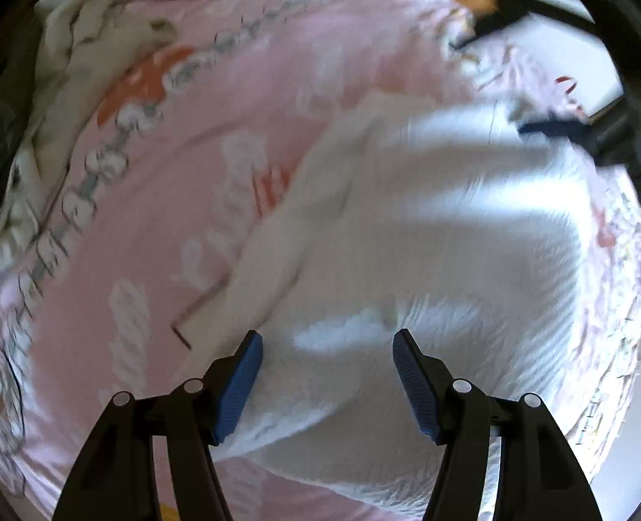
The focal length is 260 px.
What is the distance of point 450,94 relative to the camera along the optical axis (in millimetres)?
303

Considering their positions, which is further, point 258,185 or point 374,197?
point 258,185

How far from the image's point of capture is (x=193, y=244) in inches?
8.52

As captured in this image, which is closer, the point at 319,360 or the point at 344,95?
the point at 319,360

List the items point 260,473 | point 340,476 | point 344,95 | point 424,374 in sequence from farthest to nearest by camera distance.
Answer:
point 344,95
point 260,473
point 340,476
point 424,374

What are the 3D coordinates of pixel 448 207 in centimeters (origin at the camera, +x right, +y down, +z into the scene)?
(8.9, -3.7, 16.5)

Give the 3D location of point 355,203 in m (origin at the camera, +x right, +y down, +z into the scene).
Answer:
(0.024, -0.039, 0.173)

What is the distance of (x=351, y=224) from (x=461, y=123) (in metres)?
0.144

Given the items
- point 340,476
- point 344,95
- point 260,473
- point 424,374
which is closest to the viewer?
point 424,374

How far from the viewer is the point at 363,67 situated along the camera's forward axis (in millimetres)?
279

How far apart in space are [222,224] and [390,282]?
157mm

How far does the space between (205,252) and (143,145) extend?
15.1 cm

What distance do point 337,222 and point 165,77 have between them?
0.310 metres

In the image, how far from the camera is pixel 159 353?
0.626 ft

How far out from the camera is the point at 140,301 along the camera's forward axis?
0.196 metres

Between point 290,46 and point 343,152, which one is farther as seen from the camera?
point 290,46

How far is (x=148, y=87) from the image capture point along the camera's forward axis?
0.747 ft

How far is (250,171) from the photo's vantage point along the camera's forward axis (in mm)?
237

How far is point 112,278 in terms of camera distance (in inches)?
7.61

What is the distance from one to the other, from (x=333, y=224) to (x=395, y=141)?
0.085 meters

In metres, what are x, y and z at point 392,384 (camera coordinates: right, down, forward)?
(0.044, 0.076, 0.144)

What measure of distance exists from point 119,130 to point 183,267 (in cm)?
20.3

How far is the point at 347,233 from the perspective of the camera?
164 millimetres
